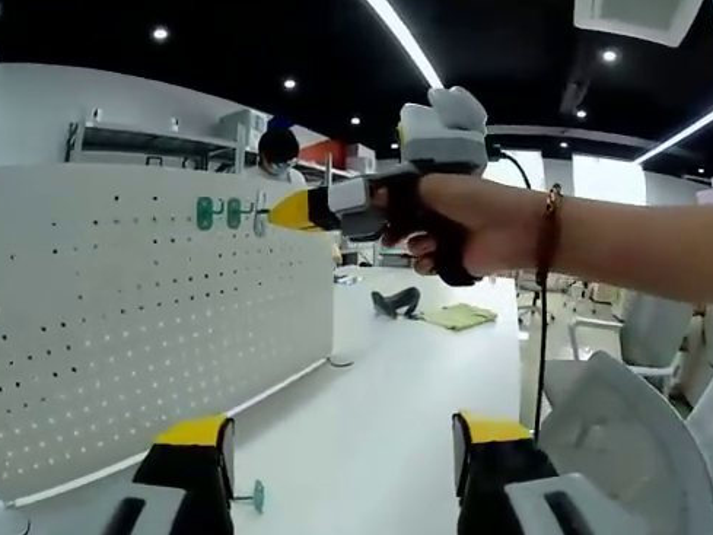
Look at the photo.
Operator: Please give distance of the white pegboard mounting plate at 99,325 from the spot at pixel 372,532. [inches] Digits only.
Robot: 14.4
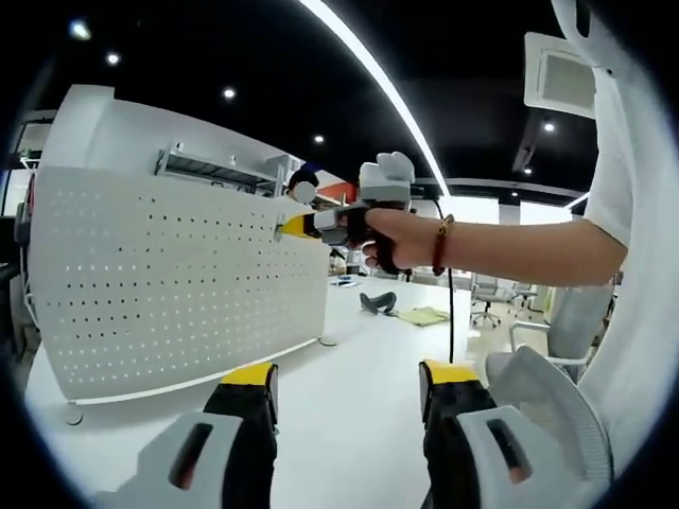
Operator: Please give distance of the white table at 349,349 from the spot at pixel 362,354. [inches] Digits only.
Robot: 1.8
